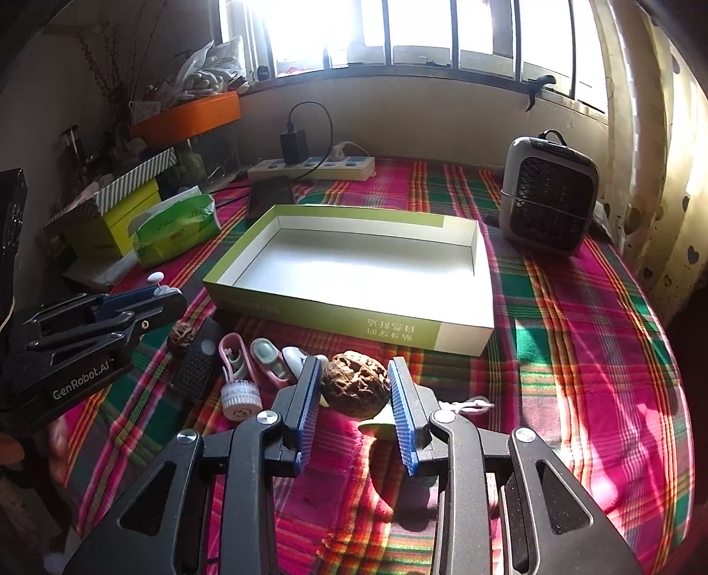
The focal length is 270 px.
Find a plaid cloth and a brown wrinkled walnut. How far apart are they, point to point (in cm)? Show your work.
Plaid cloth: at (579, 364), depth ≈ 16.3 cm
Brown wrinkled walnut: at (355, 382), depth ≈ 9.9 cm
Offset in the image plane ≈ 19.0 cm
Depth offset = 16.3 − 9.9 = 6.4 cm
Distance = √(offset in the image plane² + depth offset²) = √(19.0² + 6.4²) = 20.0 cm
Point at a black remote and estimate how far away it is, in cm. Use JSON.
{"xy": [190, 382], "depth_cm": 16.2}
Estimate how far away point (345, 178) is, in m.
0.438
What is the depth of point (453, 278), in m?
0.244
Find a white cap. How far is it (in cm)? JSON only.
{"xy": [242, 402], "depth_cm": 14.6}
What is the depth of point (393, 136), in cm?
50.9
